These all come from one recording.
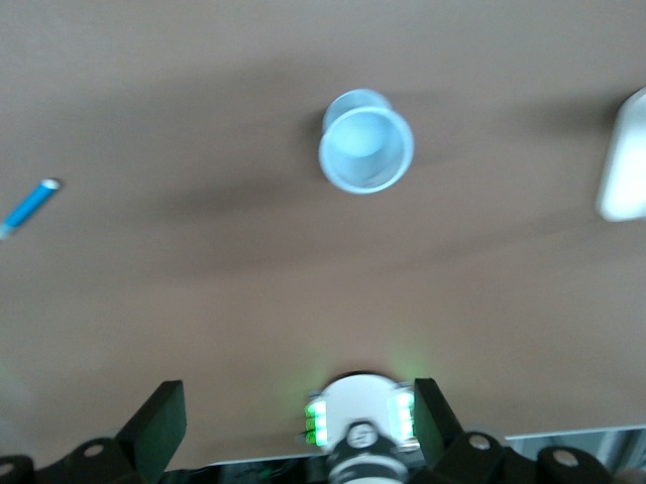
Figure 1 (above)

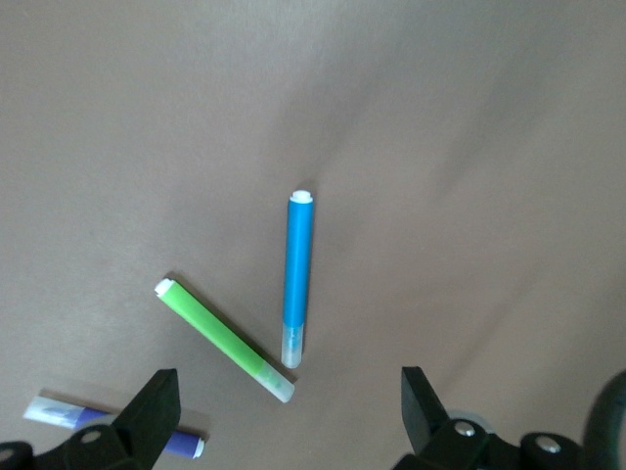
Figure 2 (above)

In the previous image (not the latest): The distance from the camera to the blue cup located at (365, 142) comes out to 18.7 inches.
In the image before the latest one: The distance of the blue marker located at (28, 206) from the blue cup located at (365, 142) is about 17.9 inches.
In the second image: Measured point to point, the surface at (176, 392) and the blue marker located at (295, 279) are 5.0 inches apart.
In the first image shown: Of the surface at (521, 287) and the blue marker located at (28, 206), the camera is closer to the blue marker located at (28, 206).
